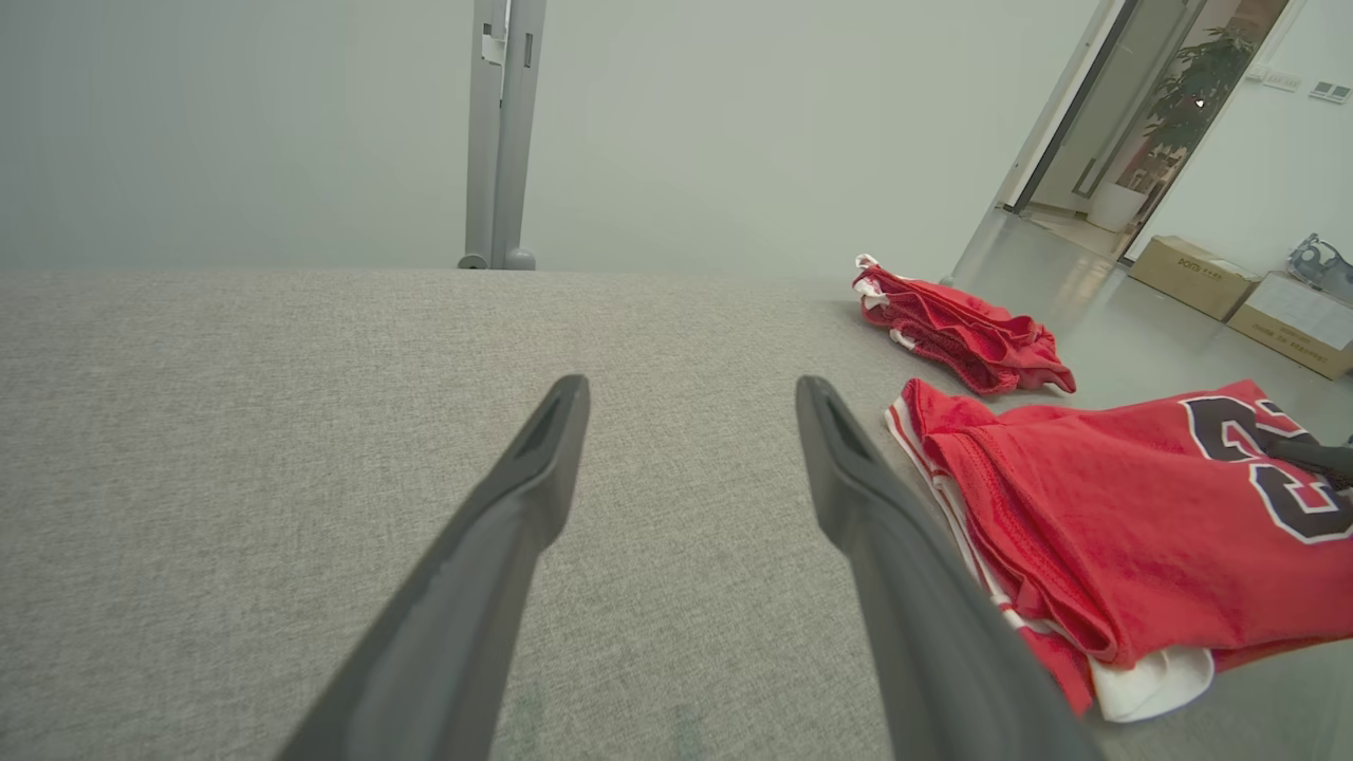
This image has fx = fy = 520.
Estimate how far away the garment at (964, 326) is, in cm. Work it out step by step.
Actual span ~ 5.4 cm
Endpoints: (949, 365), (976, 297)
Apparent span = sqrt((976 - 949)**2 + (365 - 297)**2) = 73 px
Depth = focal length * actual span / apparent span = 520 * 5.4 / 73 = 38.5 cm
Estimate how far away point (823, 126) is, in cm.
71.9
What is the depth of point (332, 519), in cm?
17.2
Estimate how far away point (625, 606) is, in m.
0.18
